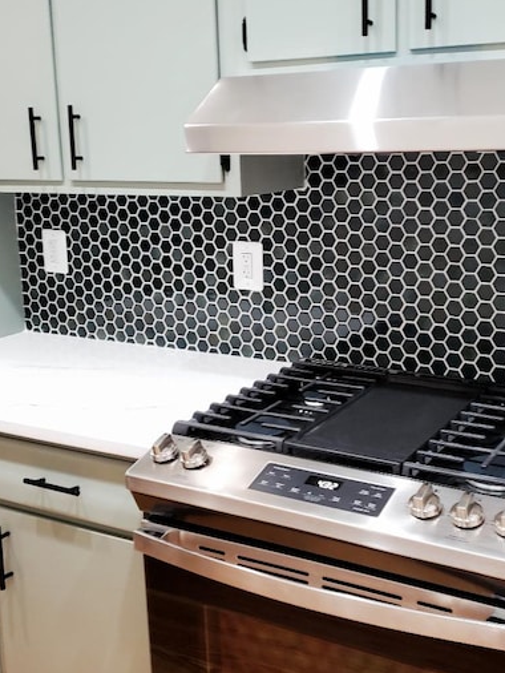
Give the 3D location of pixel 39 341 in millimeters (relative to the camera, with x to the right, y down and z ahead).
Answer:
(-660, 13, 2896)

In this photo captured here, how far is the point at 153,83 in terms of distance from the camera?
220 cm

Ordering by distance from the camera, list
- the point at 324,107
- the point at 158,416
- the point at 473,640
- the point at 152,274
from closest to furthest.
the point at 473,640 → the point at 324,107 → the point at 158,416 → the point at 152,274

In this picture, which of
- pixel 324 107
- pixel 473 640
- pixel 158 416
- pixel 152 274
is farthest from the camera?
pixel 152 274

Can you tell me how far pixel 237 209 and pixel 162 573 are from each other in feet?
3.30

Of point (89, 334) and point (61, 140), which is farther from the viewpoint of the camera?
point (89, 334)

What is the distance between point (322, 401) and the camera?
2.13 metres

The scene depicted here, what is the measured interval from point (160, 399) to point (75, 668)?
2.14 ft

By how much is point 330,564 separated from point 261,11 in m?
1.16

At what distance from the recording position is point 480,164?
2.11 m

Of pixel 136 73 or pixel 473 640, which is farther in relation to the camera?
pixel 136 73

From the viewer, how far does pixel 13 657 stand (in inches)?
92.1

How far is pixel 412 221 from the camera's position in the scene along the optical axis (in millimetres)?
2228

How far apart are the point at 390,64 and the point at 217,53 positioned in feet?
1.43

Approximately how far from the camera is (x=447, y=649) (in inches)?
62.8

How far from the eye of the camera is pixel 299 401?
2154 millimetres

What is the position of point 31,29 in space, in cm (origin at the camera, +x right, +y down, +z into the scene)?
(-57, -79, 237)

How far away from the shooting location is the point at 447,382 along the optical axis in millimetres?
2201

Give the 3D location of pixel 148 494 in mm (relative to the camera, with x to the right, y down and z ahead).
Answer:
(-208, 313, 1876)

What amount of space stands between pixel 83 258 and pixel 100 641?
1.16 m

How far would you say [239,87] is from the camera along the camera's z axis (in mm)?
2001

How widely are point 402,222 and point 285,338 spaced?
0.47 metres

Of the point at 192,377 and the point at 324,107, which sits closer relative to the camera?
the point at 324,107
